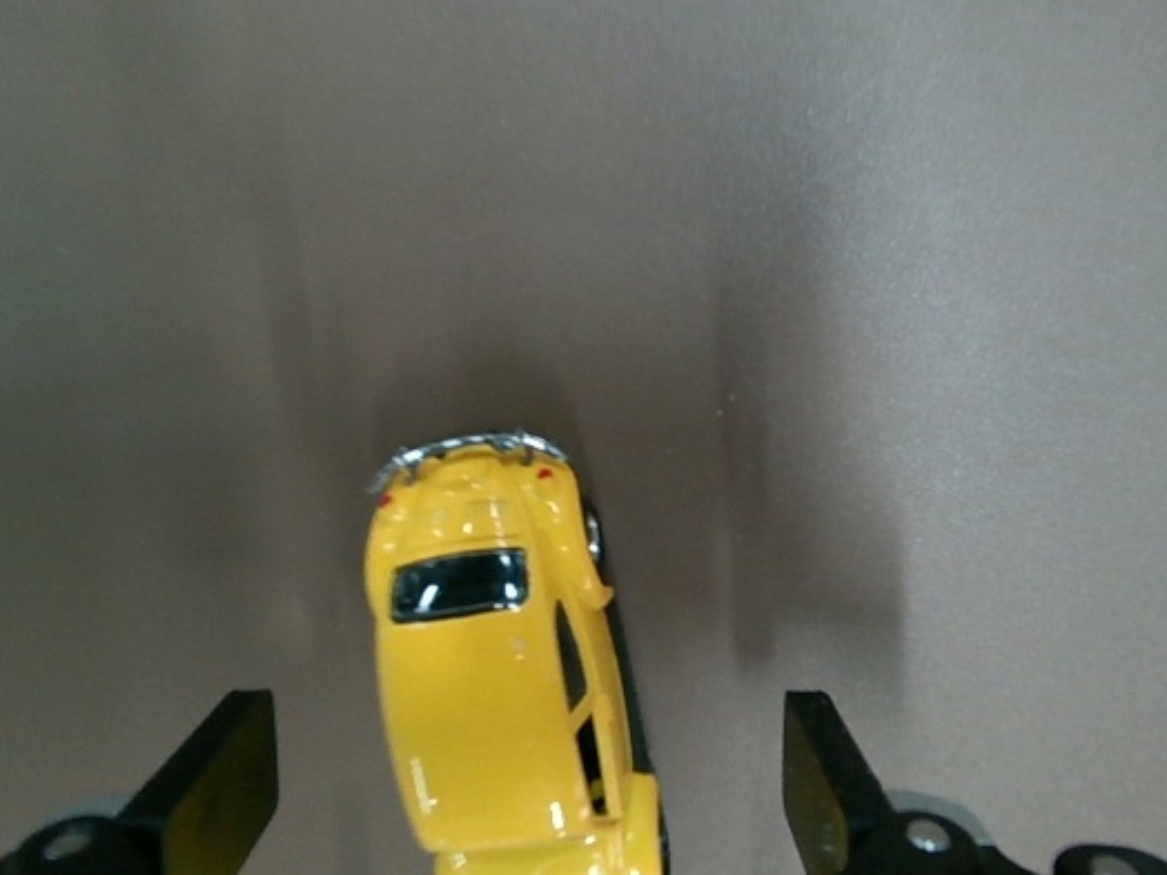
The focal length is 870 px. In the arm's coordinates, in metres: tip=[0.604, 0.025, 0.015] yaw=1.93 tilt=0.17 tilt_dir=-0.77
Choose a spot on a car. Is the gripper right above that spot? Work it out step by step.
Car: at (506, 695)
Spot straight below the gripper: (531, 707)
Offset right in the image: about 0.002 m
Offset up in the image: about 0.016 m
Image right, in the arm's axes = (cos(yaw), sin(yaw)) = (cos(1.93), sin(1.93)) = (-0.352, 0.936)
Image up, in the arm's axes = (-sin(yaw), cos(yaw)) = (-0.936, -0.352)
Move = offset right * image right + offset up * image up = 0.002 * (-0.352, 0.936) + 0.016 * (-0.936, -0.352) = (-0.016, -0.004) m
Goal = tip + move = (0.604, 0.025) + (-0.016, -0.004) = (0.588, 0.021) m
Distance to move = sqrt((-0.016)^2 + (-0.004)^2) = 0.016 m
Lined up (within 0.02 m)? 0.016 < 0.02, so yes
